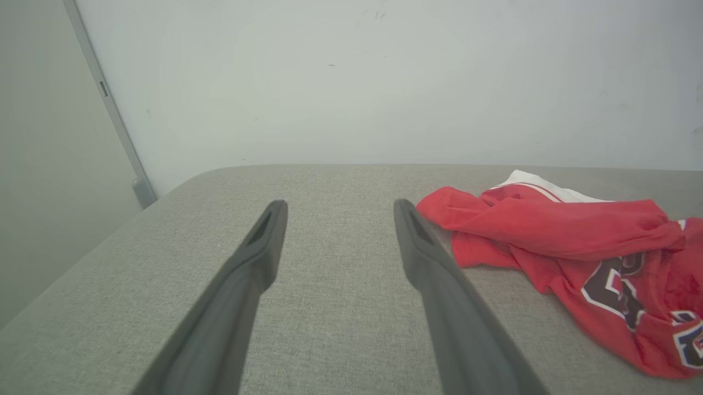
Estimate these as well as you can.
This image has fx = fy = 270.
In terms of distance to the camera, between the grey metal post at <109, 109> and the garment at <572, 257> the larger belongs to the grey metal post.
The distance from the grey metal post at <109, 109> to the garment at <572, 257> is 100.2cm.
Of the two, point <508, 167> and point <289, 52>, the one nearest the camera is point <508, 167>.
